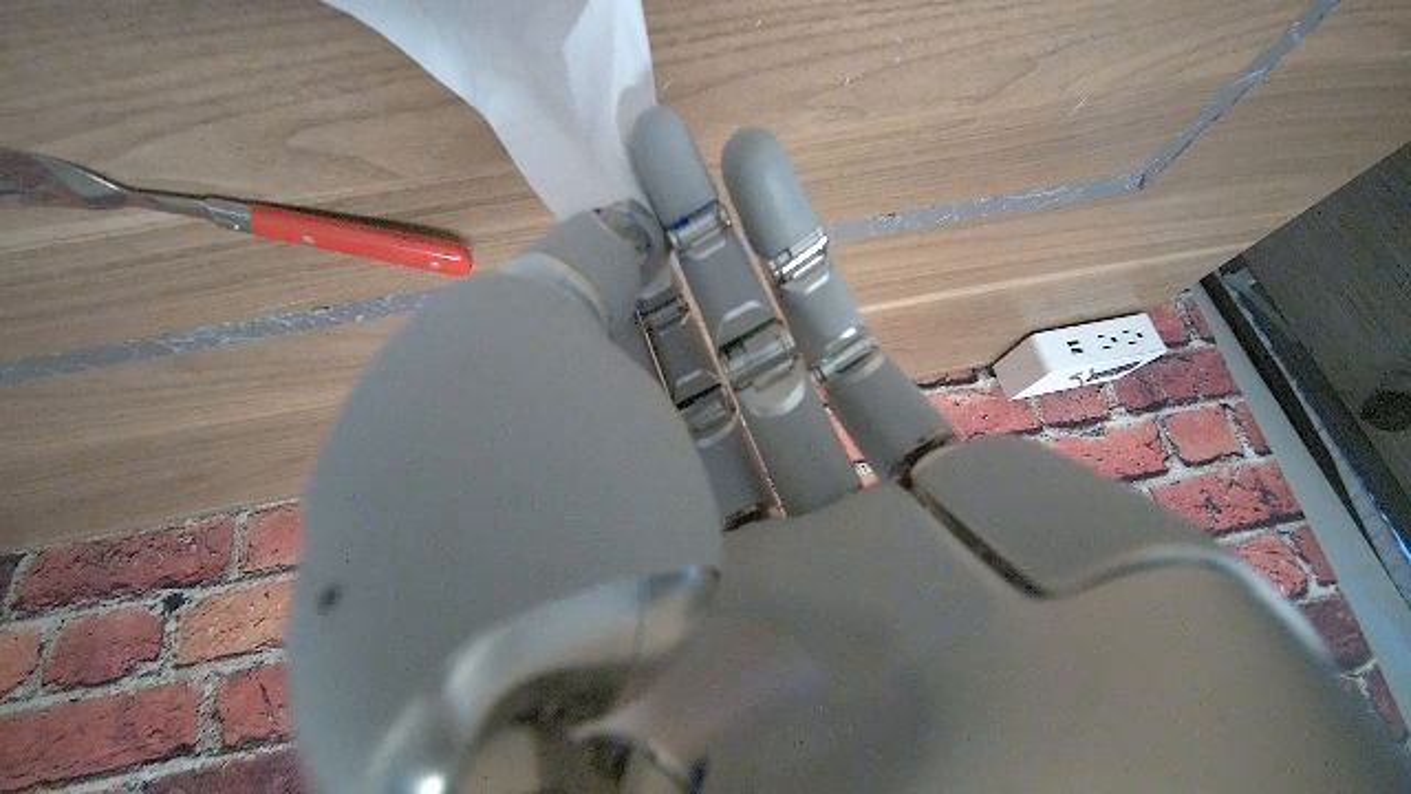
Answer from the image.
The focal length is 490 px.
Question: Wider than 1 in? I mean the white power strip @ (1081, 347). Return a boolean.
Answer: true

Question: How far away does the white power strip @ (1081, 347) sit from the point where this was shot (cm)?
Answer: 52.6 cm

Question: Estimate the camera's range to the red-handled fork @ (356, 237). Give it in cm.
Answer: 22.7 cm

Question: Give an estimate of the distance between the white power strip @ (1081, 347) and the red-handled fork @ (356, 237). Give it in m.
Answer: 0.645 m

